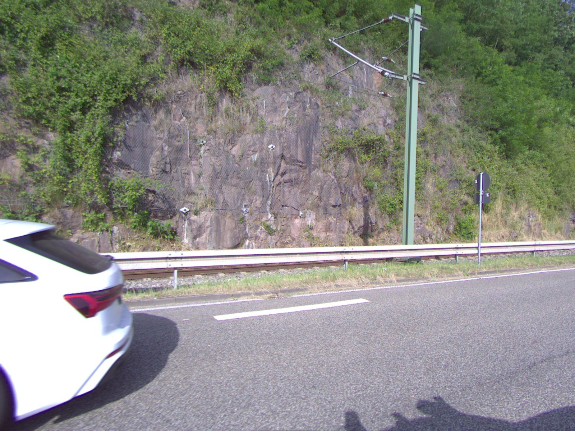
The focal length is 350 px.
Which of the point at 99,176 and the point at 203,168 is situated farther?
the point at 203,168

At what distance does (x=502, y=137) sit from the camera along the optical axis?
26540 millimetres

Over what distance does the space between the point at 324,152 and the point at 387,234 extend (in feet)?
18.4

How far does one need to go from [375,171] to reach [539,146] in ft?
69.2

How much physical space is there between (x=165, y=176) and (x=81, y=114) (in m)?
3.30

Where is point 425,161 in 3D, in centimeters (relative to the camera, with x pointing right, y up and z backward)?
(831, 313, -2104)

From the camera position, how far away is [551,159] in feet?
99.1

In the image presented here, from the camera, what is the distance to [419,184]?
803 inches

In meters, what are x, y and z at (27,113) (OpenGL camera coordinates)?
(-8.63, 3.25, -12.10)

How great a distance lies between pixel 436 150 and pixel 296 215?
11979 millimetres

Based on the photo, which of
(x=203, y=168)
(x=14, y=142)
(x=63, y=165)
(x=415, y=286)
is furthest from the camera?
(x=203, y=168)

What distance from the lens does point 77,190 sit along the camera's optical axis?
1233cm

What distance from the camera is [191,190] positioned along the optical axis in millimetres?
14417

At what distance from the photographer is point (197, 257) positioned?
2.88m

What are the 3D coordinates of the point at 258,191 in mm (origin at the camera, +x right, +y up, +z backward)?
(-1262, 996, -15424)

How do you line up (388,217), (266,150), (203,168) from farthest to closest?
(388,217) → (266,150) → (203,168)

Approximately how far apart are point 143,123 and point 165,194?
105 inches

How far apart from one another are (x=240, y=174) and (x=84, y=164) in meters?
5.62

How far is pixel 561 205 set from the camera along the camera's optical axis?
29564 mm

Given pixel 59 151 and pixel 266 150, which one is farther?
pixel 266 150

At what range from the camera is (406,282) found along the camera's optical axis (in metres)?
7.93

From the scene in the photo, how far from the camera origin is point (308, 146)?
55.0 ft

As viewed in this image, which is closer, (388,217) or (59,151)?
(59,151)
